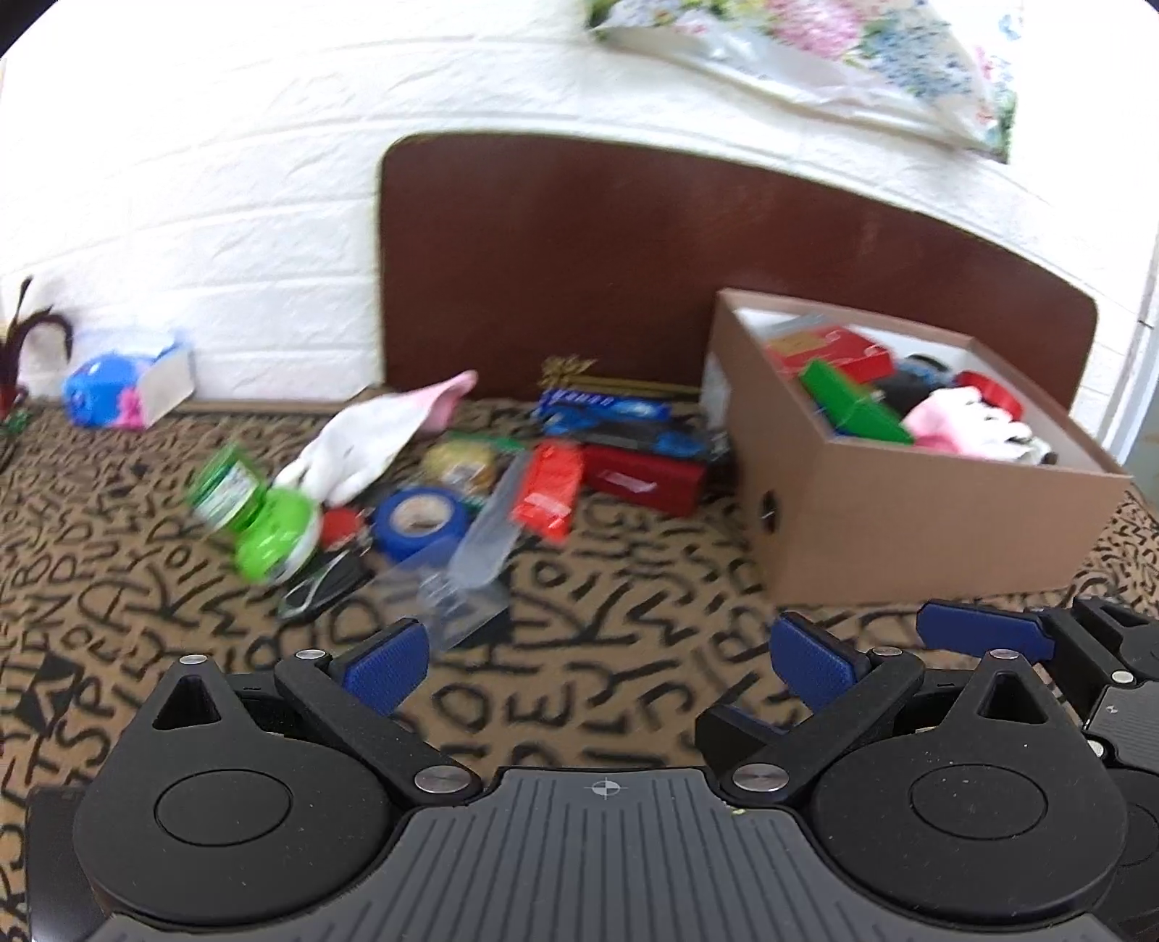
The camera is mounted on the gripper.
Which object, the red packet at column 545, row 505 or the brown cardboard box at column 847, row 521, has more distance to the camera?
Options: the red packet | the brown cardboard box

the red packet

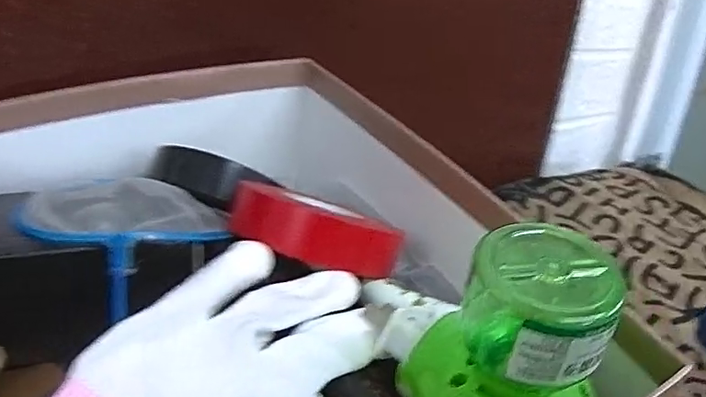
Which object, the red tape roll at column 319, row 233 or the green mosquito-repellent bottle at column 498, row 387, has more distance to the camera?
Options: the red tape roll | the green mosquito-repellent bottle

the red tape roll

